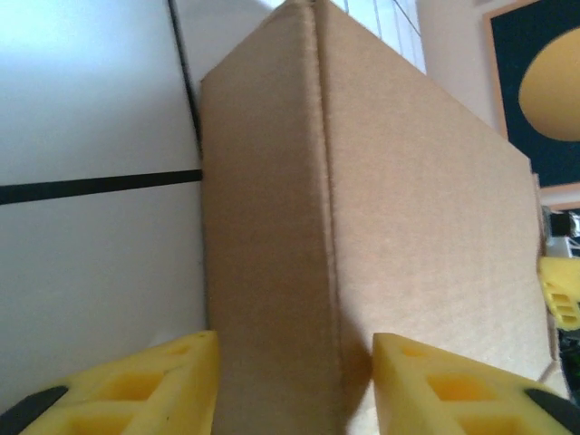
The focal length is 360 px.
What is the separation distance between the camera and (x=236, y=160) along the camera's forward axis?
0.361 feet

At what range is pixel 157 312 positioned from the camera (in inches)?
4.06

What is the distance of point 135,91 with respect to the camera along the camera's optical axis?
106mm

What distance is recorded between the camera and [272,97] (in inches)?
3.90

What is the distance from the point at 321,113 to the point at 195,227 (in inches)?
2.26

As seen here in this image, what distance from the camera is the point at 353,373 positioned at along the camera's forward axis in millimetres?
85

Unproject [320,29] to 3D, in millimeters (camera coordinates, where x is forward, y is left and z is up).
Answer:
(93, -8, 50)

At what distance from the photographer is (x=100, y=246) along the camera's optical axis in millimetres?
91

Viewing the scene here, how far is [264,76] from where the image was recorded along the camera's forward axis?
101 millimetres

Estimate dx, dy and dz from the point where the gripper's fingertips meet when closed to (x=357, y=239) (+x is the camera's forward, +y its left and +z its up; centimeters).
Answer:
(0.1, -1.7, 2.9)

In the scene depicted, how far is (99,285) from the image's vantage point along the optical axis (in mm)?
90

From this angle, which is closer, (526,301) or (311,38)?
(311,38)

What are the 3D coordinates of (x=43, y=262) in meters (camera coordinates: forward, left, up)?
(0.080, 0.055, -0.010)

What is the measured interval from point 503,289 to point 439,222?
87 millimetres

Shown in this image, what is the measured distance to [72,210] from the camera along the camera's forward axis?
86 millimetres

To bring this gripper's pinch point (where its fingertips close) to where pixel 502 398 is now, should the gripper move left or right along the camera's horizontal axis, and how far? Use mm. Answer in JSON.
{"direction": "right", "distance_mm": 36}

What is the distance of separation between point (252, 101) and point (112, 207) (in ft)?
0.161

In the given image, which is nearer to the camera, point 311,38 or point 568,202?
point 311,38

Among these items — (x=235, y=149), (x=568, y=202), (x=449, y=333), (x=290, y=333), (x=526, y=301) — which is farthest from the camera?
(x=568, y=202)

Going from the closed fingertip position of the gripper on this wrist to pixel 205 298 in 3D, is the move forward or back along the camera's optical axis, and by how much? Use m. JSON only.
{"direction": "forward", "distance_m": 0.026}

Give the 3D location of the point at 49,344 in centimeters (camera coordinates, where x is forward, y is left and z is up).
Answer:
(7.9, 5.3, -2.8)

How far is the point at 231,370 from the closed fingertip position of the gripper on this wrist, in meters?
0.023

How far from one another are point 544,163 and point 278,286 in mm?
687

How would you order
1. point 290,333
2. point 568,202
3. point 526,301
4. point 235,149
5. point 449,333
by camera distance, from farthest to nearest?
point 568,202, point 526,301, point 449,333, point 235,149, point 290,333

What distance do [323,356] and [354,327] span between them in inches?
0.42

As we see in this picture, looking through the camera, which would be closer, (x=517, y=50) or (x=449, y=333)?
(x=449, y=333)

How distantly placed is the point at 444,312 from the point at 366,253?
53 mm
